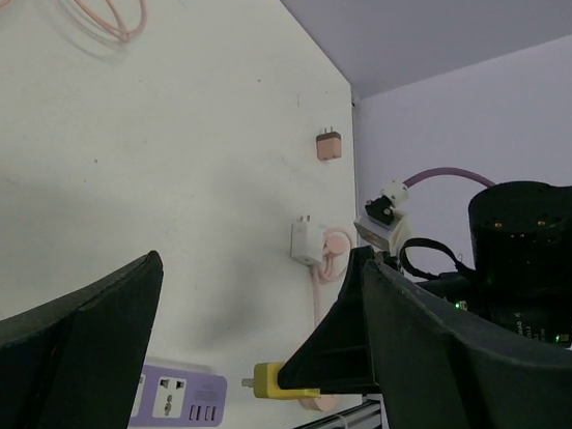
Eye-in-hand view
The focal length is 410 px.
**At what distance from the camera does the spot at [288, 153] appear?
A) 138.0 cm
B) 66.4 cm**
B

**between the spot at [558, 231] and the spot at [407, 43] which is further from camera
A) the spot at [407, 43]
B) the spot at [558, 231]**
A

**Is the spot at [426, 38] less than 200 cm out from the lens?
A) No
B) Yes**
B

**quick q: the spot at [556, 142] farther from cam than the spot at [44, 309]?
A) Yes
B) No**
A

